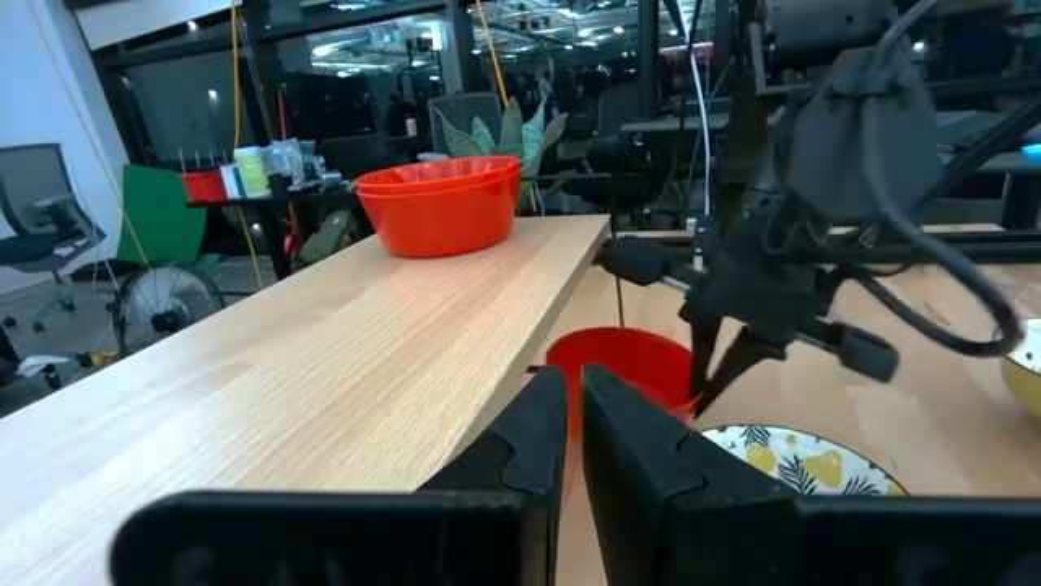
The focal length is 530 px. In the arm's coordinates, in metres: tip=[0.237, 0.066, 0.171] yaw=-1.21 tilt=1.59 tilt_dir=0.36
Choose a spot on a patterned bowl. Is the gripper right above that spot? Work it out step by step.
Patterned bowl: pixel (815, 464)
Spot straight below the gripper: (585, 559)
Offset right in the image ≈ 0.135 m
Offset up in the image ≈ 0.143 m
Image right, in the arm's axes = (cos(yaw), sin(yaw)) = (cos(-1.21), sin(-1.21)) = (0.353, -0.936)
Image up, in the arm's axes = (-sin(yaw), cos(yaw)) = (0.936, 0.353)
Move = offset right * image right + offset up * image up = 0.135 * (0.353, -0.936) + 0.143 * (0.936, 0.353) = (0.182, -0.076) m
Target = tip + move = (0.237, 0.066) + (0.182, -0.076) = (0.419, -0.010) m
Distance to move = sqrt(0.182^2 + (-0.076)^2) = 0.197 m
Lined up (within 0.02 m)? 0.197 >= 0.02, so no
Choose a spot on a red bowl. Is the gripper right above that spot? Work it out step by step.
Red bowl: pixel (439, 222)
Spot straight below the gripper: (585, 559)
Offset right in the image ≈ -0.070 m
Offset up in the image ≈ 0.254 m
Image right, in the arm's axes = (cos(yaw), sin(yaw)) = (cos(-1.21), sin(-1.21)) = (0.353, -0.936)
Image up, in the arm's axes = (-sin(yaw), cos(yaw)) = (0.936, 0.353)
Move = offset right * image right + offset up * image up = -0.070 * (0.353, -0.936) + 0.254 * (0.936, 0.353) = (0.213, 0.155) m
Target = tip + move = (0.237, 0.066) + (0.213, 0.155) = (0.450, 0.221) m
Distance to move = sqrt(0.213^2 + 0.155^2) = 0.263 m
Lined up (within 0.02 m)? 0.263 >= 0.02, so no
